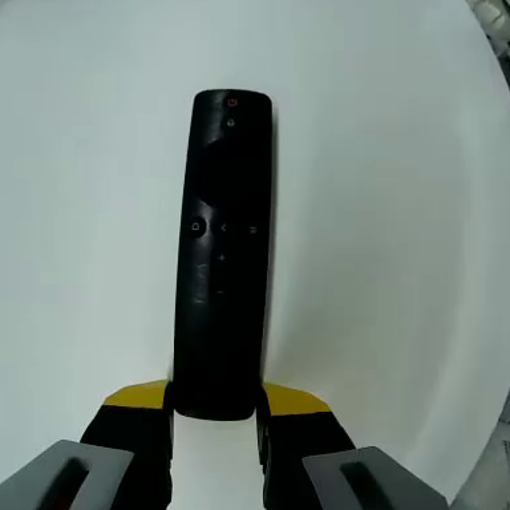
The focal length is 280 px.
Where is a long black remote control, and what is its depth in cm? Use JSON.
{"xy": [225, 237], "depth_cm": 10.6}
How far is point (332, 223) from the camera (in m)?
0.122
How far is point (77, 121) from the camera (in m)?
0.134
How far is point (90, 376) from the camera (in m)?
0.123
